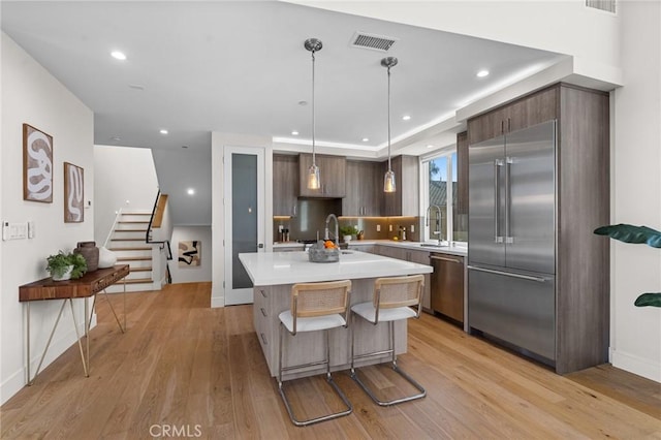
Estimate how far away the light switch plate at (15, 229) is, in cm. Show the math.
Edge pixels: (2, 231), (29, 231)
True size ≈ 21.3 cm
Size in the image = 29 - 2 = 27 px
Focal length ≈ 320 px
Depth = focal length · true size / size in the image = 320 · 21.3 / 27 = 252.4 cm
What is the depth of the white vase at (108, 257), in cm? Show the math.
Edge pixels: (104, 246), (104, 268)
True size ≈ 24.2 cm
Size in the image = 268 - 246 = 22 px
Depth = focal length · true size / size in the image = 320 · 24.2 / 22 = 352.0 cm
